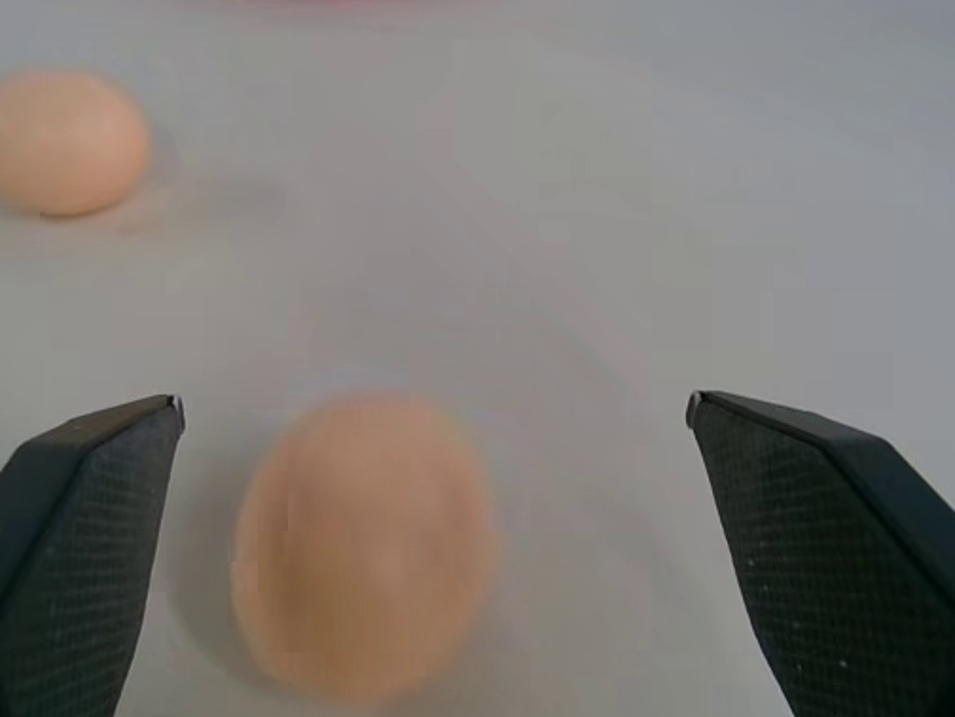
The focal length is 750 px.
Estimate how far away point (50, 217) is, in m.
0.224
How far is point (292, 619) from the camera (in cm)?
12.5
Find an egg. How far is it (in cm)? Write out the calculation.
Pixel: (54, 141)
Edges: (54, 71), (54, 215)
Span in pixels = 215 − 71 = 144 px
Physical span ≈ 3.8 cm
Depth = focal length × physical span / span in pixels = 750 × 3.8 / 144 = 19.8 cm
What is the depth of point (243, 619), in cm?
12.6
